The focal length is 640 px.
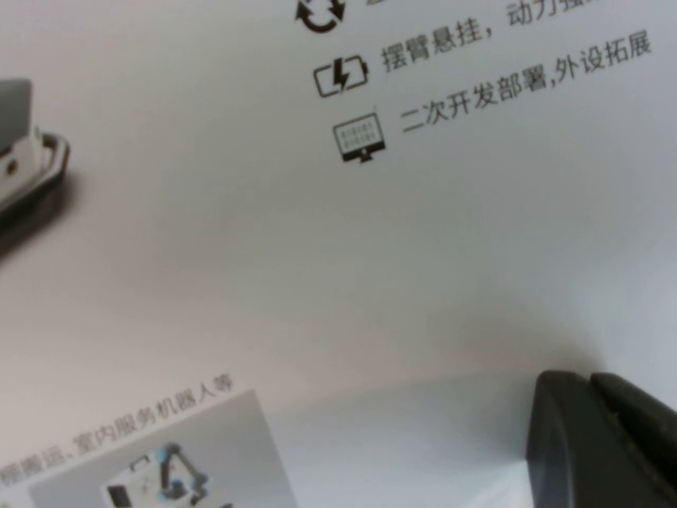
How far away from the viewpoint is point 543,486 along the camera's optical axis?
10.9cm

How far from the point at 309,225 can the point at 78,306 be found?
0.040m

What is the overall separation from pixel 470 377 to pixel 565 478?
0.026 meters

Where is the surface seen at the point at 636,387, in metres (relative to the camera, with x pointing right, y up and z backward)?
(0.049, -0.020, -0.104)

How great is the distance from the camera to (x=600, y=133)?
111 millimetres

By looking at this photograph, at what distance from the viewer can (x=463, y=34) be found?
10.7cm

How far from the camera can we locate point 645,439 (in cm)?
8.8

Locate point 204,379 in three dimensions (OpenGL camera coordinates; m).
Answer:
(-0.022, -0.020, -0.108)

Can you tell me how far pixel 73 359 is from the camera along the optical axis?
0.105 m

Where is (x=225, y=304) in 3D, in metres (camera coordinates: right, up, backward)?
(-0.018, -0.007, -0.107)

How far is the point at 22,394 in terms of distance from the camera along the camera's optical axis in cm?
10.5

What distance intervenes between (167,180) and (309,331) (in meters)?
0.034

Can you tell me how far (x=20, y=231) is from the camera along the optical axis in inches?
3.99

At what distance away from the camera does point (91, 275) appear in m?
0.104

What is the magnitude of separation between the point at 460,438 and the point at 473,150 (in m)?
0.050

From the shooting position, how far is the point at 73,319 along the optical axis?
10.5 centimetres

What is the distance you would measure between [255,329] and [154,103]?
0.040m
